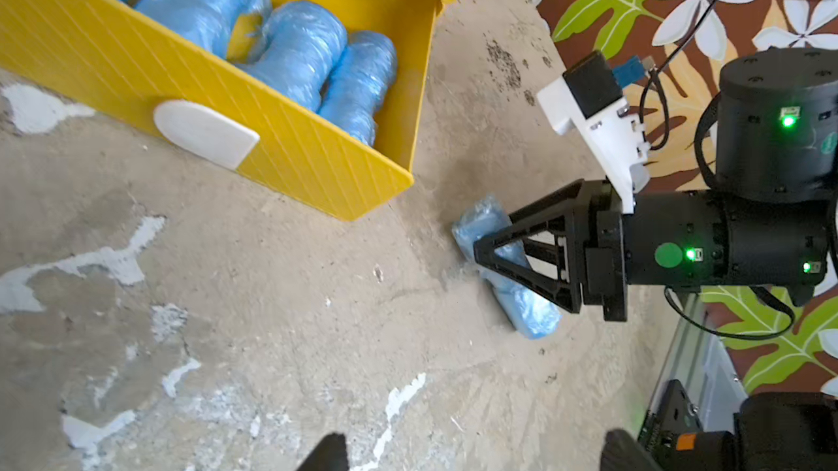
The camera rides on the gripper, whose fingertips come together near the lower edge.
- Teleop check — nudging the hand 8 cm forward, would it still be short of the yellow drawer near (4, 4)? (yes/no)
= Yes
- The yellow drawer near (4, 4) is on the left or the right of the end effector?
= left
